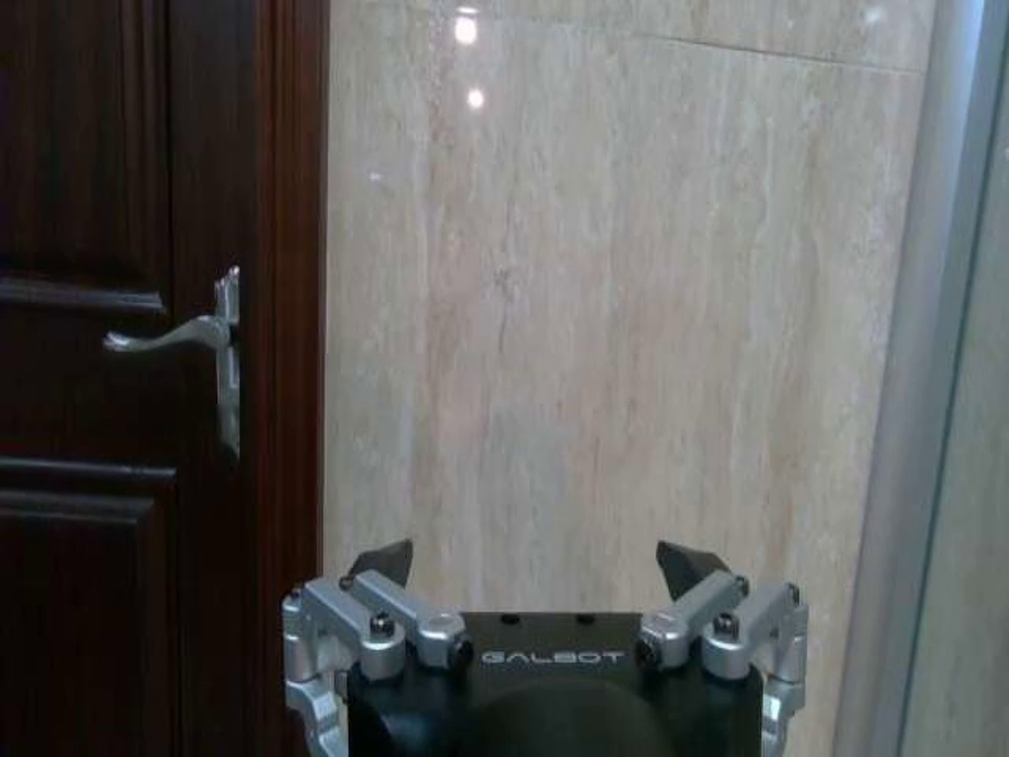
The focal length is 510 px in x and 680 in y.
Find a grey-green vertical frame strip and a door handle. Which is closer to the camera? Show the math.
Grey-green vertical frame strip: pixel (968, 38), depth ~ 42.1 cm
Door handle: pixel (215, 331), depth ~ 48.6 cm
Depths: 42.1 < 48.6
Closer: grey-green vertical frame strip
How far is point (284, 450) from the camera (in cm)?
42.5
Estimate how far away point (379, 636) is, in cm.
12.0
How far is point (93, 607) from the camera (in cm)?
54.6
